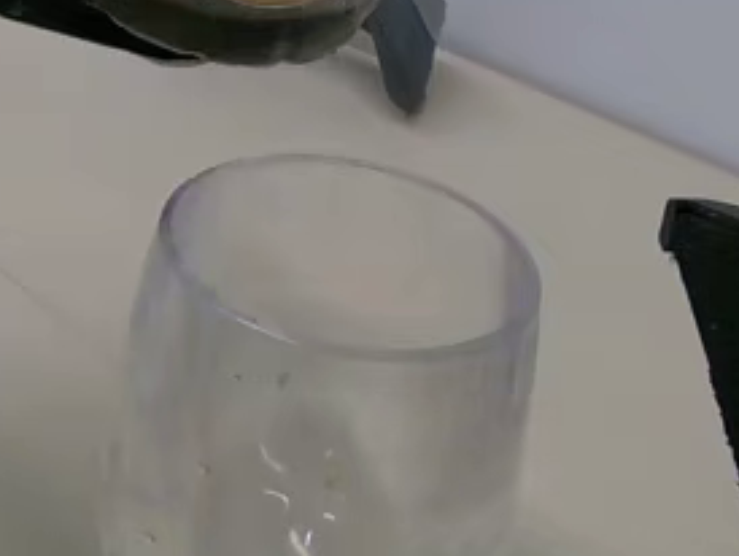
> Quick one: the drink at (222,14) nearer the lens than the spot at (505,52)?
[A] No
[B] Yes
B
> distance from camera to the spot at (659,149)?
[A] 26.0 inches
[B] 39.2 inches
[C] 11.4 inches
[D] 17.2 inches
A
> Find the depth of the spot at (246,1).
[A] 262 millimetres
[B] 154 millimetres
B
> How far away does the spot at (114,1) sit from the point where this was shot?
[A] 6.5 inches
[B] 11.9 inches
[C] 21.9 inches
A
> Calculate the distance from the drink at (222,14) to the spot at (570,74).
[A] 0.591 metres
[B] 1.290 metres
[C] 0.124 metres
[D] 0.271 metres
A
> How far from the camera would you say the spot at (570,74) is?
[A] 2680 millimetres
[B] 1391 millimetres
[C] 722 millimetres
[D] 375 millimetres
C
